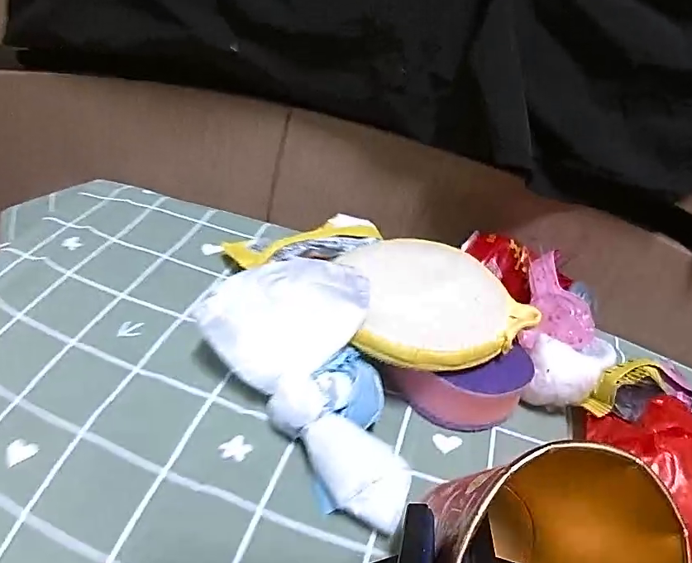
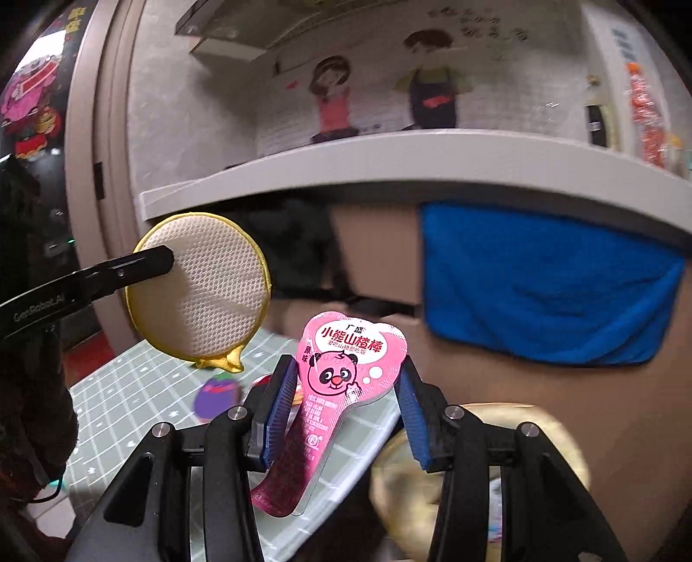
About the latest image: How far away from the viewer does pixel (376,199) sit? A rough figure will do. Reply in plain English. 31 cm from the camera.
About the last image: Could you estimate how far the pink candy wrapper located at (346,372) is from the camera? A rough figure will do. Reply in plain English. It's roughly 11 cm from the lens.
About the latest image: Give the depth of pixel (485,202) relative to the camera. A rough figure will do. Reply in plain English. 24 cm.
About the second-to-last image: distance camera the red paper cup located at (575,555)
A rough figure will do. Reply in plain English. About 13 cm from the camera.
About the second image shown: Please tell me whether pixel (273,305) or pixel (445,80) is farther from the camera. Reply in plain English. Pixel (445,80).
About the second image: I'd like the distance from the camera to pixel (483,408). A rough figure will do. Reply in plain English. Its depth is about 30 cm.
